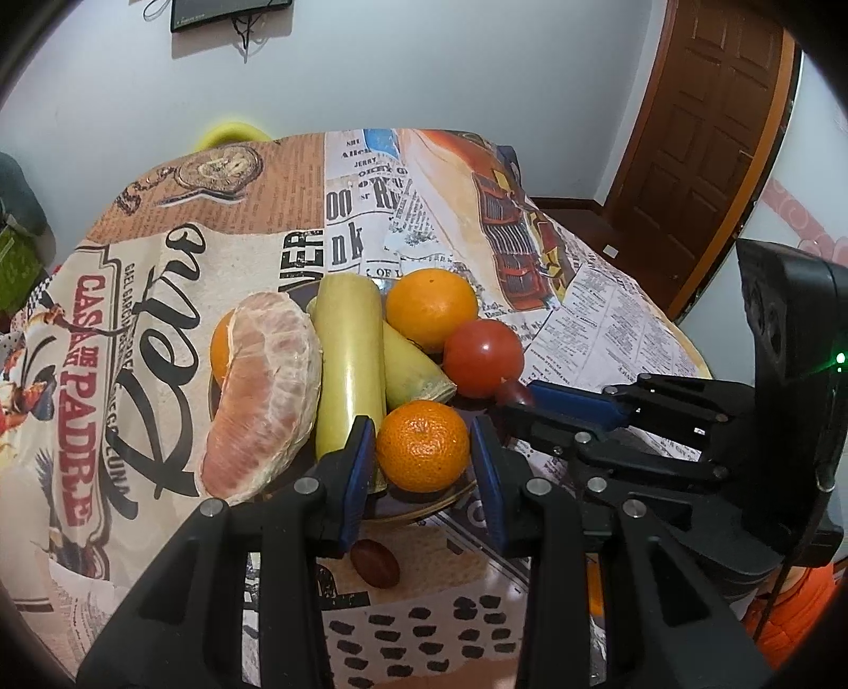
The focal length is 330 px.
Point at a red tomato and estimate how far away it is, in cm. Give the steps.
Position in the image: (482, 358)
Edges: (452, 381), (515, 332)
Size in pixels = sqrt((515 - 452)^2 + (381 - 332)^2) = 80 px
Actual size: about 4.6 cm
Distance from the camera = focal length * actual size / size in pixels = 330 * 4.6 / 80 = 19.0 cm
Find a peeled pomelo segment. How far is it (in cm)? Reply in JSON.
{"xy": [264, 395], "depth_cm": 12.4}
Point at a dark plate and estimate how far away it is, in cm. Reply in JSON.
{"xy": [424, 511], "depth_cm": 13.6}
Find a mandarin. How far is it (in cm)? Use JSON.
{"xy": [422, 447], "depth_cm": 11.2}
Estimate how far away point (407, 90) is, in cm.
97.5
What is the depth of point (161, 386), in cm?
17.5
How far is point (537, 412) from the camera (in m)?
0.138
